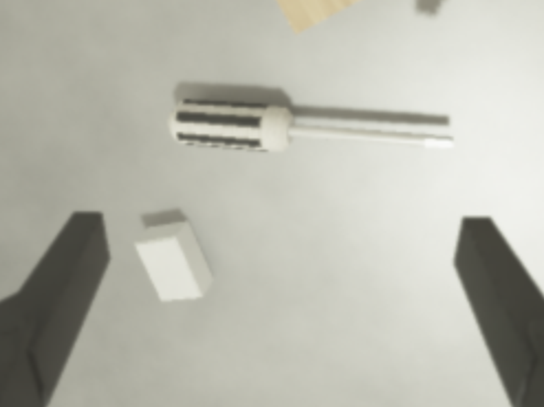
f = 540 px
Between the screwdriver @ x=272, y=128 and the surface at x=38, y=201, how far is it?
6.3 inches
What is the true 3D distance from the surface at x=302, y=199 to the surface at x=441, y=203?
2.4 inches
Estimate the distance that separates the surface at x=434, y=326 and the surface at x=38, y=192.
8.5 inches
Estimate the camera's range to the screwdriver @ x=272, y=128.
8.4 inches
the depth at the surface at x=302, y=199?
9.7 inches
